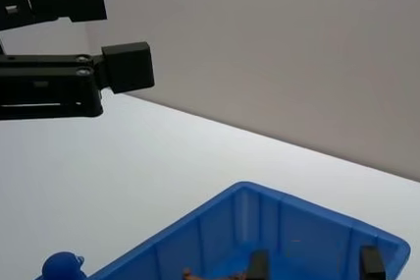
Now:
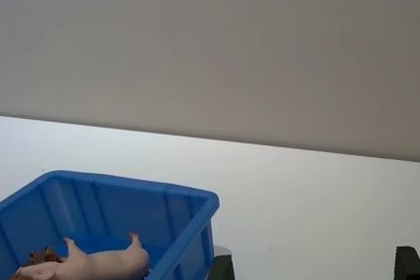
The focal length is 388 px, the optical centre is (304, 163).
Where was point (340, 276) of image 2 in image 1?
out of view
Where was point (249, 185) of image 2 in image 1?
[416, 229]
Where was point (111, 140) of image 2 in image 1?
[276, 151]
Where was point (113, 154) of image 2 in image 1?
[278, 167]
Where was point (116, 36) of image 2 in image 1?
[303, 55]
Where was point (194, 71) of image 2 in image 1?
[372, 98]
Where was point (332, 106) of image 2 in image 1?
out of view
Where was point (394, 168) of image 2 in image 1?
out of view
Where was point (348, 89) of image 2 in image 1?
out of view
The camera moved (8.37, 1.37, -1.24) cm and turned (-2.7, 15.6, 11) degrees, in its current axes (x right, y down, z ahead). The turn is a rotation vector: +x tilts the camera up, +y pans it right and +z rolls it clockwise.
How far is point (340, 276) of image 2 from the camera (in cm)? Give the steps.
Same point in image 1: out of view, so can't triangulate
Depth ≈ 36.2 cm
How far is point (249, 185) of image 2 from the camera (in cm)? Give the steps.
Same point in image 1: (416, 229)
Lens distortion: small
Without the rotation = (416, 229) rotated by (2.7, -15.6, -11) degrees = (316, 196)
Parallax in x = 316 - 249 = 67 px
Pixels from centre = 316 - 304 = 12 px
Depth = (focal length * move right - pixels from centre * move ahead) / parallax = (388 * 8.37 - 12 * (-1.24)) / 67 = (3247.56 - (-14.88)) / 67 = 3262.44 / 67 = 48.7 cm
